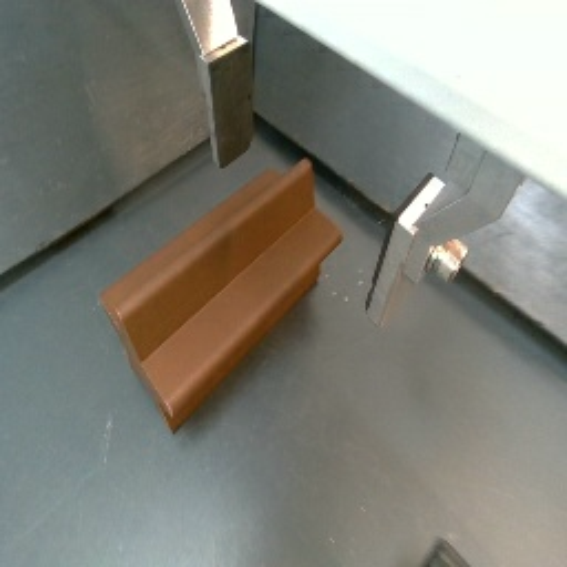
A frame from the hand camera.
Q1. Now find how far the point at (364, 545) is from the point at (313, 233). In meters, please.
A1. 0.102 meters

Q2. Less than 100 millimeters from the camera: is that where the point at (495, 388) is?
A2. no

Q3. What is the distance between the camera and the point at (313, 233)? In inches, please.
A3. 6.6 inches

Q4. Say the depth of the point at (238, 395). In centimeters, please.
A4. 16.2 centimeters

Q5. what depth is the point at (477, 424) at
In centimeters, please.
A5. 16.2 centimeters

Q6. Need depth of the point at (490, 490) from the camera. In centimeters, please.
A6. 14.8 centimeters

